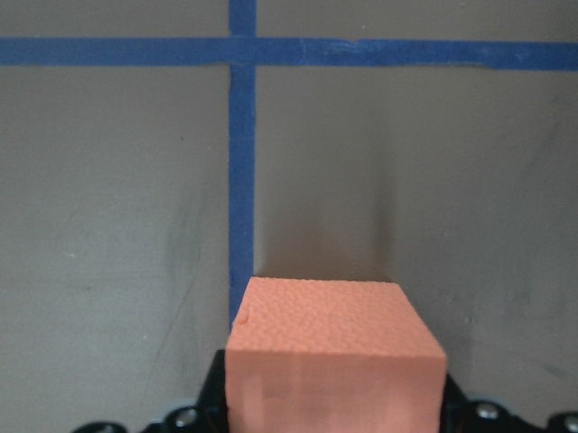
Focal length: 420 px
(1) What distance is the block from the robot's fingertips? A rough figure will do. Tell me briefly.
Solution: I estimate 0.06 m.
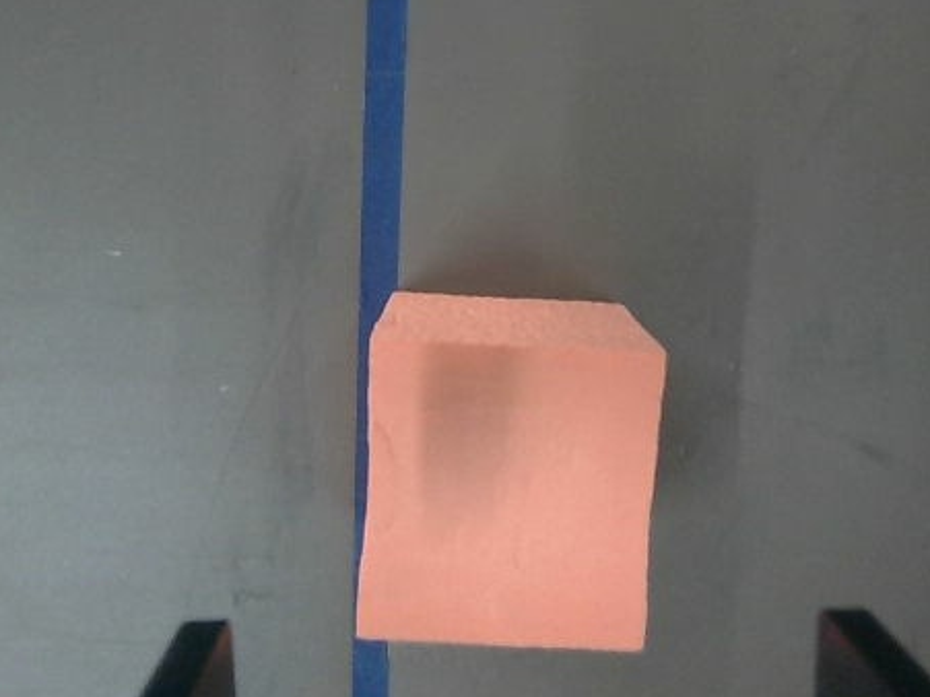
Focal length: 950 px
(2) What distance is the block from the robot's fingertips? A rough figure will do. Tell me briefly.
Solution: I estimate 0.05 m.
